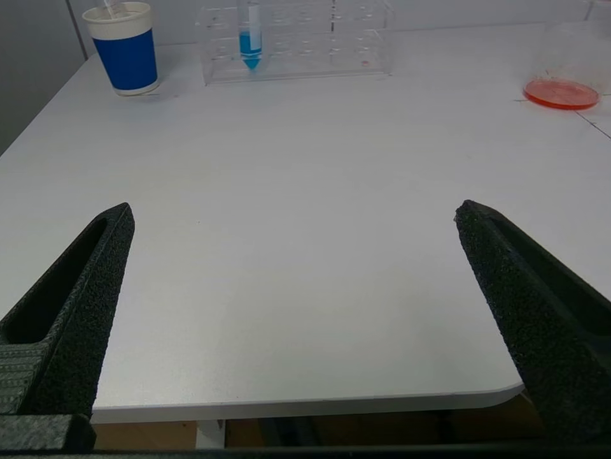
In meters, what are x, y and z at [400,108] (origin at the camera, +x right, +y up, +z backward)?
(0.102, 0.133, -0.459)

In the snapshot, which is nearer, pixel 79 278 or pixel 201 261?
pixel 79 278

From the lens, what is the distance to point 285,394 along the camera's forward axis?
21.9 cm

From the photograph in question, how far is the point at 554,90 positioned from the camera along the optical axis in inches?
17.88

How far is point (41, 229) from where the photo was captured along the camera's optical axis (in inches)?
12.36

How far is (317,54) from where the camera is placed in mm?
556

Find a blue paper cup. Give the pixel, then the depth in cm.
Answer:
[125,47], 45.7 cm

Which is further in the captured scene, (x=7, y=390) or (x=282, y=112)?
(x=282, y=112)

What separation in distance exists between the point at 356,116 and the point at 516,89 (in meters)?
0.20

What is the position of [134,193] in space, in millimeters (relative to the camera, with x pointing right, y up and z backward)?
(-151, 32, -349)

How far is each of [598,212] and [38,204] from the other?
1.488 feet

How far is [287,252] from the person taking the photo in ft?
0.97

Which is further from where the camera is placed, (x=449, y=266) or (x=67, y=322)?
(x=449, y=266)

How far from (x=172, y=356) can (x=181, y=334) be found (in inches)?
0.62

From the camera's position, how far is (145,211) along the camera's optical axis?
0.33 meters

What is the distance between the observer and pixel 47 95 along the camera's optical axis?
742 millimetres

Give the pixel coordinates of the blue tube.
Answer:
(249, 38)

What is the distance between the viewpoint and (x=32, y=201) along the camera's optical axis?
342mm

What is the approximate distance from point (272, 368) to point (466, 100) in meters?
0.38
